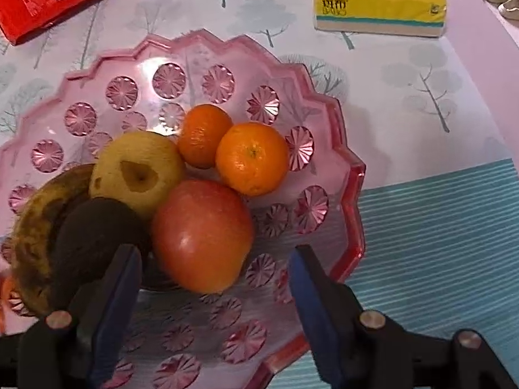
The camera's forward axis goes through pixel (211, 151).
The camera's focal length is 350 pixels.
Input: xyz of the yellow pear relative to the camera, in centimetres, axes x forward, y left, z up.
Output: (22.7, 5.1, -1.1)
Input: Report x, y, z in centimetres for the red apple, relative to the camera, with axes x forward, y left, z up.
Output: (18.4, 0.6, -4.1)
